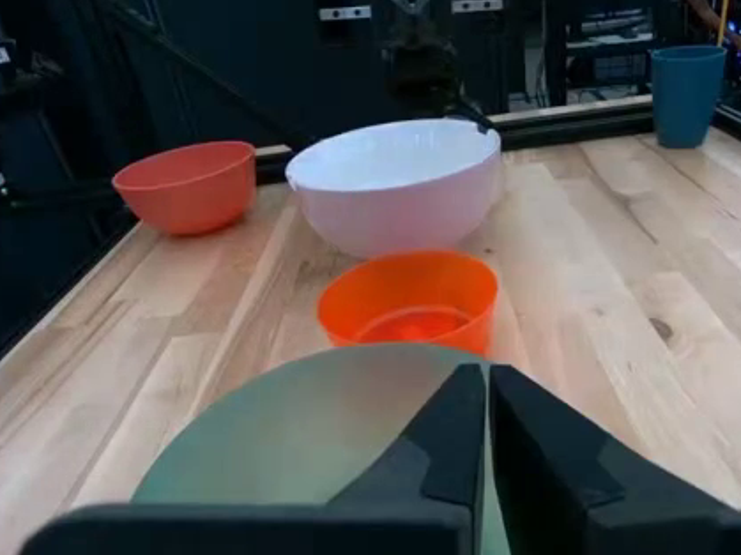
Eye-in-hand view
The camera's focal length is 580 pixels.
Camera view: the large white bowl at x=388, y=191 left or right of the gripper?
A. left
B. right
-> A.
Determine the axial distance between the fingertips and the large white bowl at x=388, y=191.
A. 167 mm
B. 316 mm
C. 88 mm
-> B.
